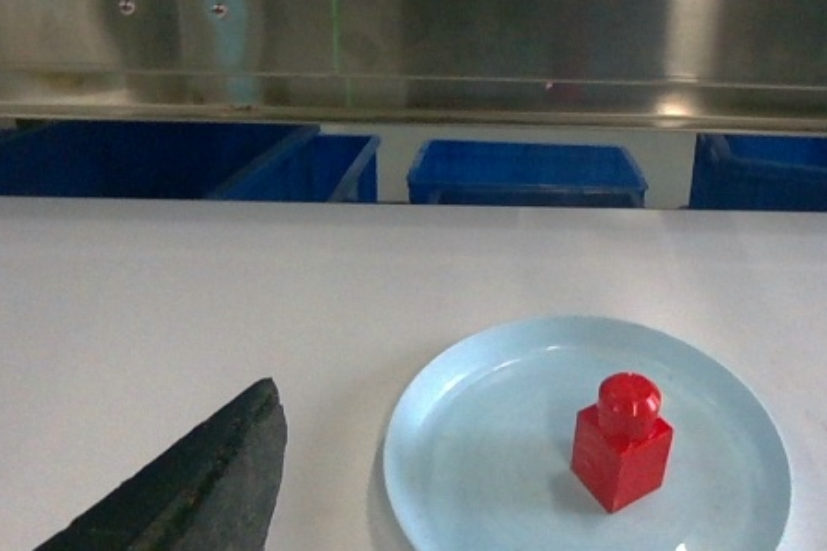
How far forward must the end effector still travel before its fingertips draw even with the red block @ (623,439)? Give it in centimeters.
14.7
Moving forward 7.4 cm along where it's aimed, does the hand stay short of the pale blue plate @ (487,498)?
Yes.
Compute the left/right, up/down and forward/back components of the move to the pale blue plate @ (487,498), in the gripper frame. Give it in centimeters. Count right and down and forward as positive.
(-2.8, 19.1, 14.9)
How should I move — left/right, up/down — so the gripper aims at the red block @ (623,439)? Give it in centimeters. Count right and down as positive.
(3.0, 15.2)
